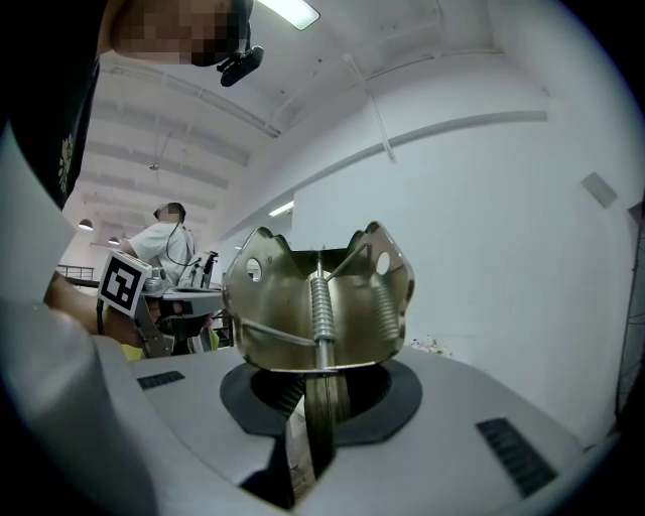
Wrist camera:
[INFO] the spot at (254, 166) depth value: 7.8 feet
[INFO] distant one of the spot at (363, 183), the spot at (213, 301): the spot at (363, 183)
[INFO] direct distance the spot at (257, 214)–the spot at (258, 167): 2.9 feet
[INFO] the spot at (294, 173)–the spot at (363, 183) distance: 2.8 feet
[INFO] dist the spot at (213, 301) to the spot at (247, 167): 11.1 feet
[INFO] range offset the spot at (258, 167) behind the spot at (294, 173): 2.4 feet
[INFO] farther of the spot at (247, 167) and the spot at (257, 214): the spot at (247, 167)
